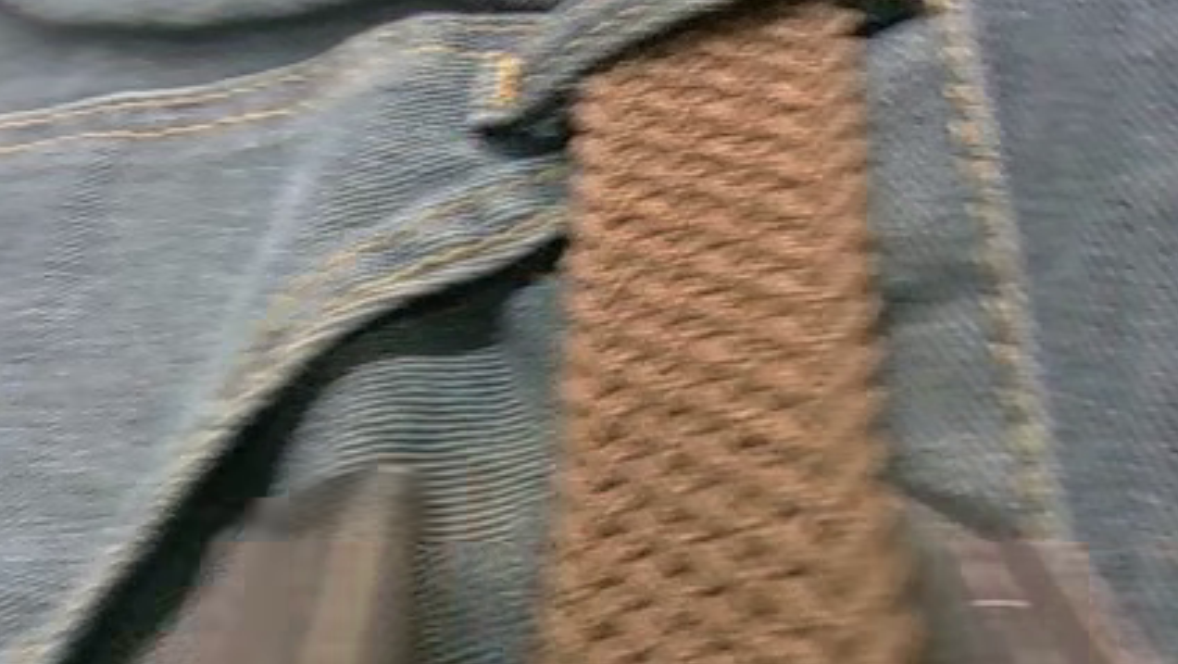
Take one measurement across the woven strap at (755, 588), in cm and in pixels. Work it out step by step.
Actual size ≈ 2.8 cm
Endpoints: (543, 614), (907, 570)
Size in pixels = √((907 - 543)² + (614 - 570)²) = 367 px
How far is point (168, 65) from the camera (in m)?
0.16
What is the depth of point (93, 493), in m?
0.13
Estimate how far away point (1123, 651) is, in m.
0.07
